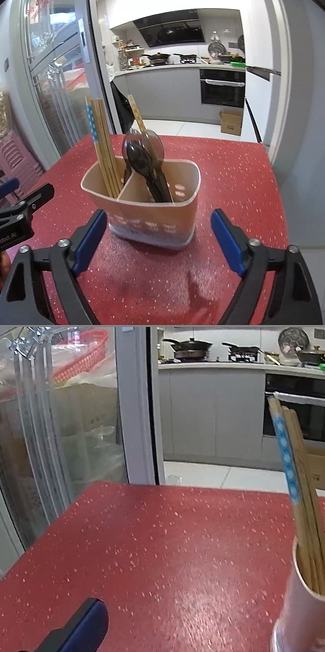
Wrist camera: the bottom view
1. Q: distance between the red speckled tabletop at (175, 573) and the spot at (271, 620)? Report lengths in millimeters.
108
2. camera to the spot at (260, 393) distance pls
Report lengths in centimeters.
169.7
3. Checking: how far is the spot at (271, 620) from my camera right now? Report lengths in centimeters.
19.8
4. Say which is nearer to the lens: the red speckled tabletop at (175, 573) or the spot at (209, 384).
red speckled tabletop at (175, 573)
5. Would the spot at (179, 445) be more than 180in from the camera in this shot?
No
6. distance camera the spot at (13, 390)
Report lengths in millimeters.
637
